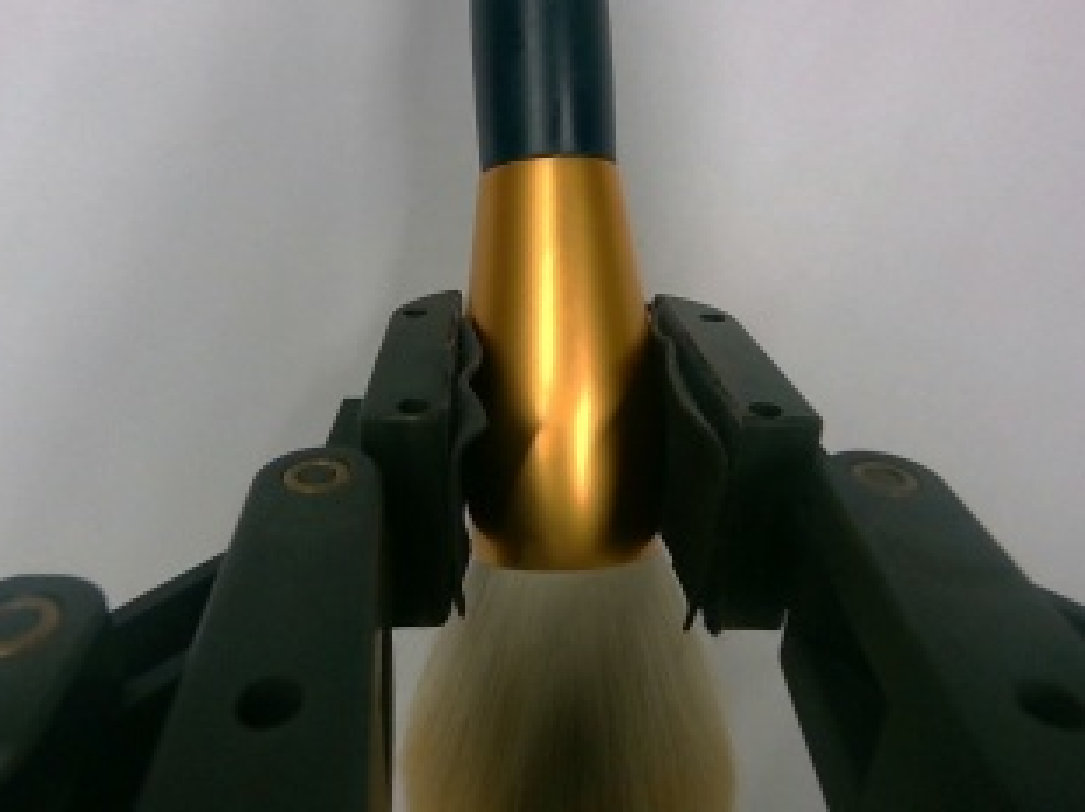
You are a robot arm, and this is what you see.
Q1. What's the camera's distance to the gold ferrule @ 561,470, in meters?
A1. about 0.083 m

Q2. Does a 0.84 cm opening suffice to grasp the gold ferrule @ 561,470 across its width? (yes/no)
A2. no

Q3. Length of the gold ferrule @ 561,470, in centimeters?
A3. about 4.5 cm

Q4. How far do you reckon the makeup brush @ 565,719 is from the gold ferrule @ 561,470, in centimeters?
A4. about 2.6 cm

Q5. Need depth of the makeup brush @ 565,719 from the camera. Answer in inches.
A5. about 3.1 in

